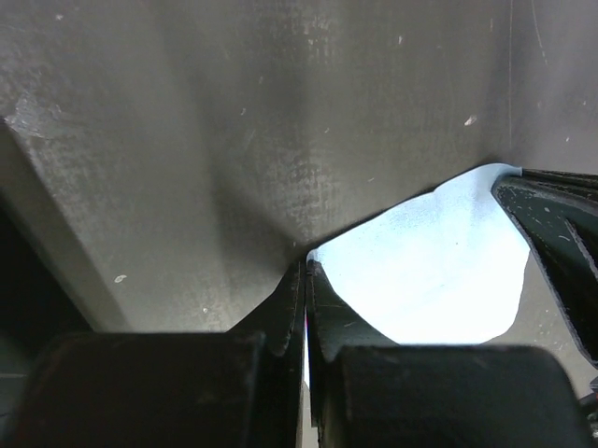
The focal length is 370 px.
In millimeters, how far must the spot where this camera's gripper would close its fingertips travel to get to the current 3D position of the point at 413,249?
54

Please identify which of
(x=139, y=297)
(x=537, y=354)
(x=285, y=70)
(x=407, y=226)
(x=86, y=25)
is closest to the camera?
(x=537, y=354)

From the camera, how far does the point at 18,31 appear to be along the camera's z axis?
3.35 inches

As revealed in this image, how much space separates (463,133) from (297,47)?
0.257 feet

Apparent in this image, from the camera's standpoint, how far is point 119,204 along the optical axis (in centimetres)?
11.3

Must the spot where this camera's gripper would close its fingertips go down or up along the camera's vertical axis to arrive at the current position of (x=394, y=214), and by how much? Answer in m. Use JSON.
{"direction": "up", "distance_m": 0.023}

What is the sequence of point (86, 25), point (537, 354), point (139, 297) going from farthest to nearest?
1. point (139, 297)
2. point (86, 25)
3. point (537, 354)

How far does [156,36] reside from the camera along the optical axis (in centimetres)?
9.5

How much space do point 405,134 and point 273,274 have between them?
0.246 feet

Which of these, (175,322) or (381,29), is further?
(175,322)

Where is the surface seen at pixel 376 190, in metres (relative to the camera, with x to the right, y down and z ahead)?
(0.029, -0.013, 0.145)

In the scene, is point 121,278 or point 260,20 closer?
point 260,20

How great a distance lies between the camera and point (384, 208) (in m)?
0.152

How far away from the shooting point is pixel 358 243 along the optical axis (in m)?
0.155

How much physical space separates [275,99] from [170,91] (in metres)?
0.031

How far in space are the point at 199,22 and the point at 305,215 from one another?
0.236 ft

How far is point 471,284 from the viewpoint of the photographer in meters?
0.196

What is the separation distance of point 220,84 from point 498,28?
10.1 centimetres

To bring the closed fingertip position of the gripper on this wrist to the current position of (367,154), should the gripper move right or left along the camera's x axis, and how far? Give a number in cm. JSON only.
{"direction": "right", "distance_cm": 2.3}

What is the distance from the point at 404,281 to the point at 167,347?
0.513 ft

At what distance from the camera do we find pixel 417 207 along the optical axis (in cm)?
15.7

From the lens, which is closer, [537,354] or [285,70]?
[537,354]

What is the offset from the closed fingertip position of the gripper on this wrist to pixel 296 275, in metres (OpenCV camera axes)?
(-0.003, -0.001, -0.023)

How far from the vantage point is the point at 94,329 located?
0.131 m

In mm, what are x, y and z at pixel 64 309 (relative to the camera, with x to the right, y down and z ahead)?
(-77, 27, 117)

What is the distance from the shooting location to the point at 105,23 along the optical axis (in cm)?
9.0

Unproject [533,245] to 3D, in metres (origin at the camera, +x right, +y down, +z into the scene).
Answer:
(0.099, 0.009, 0.155)
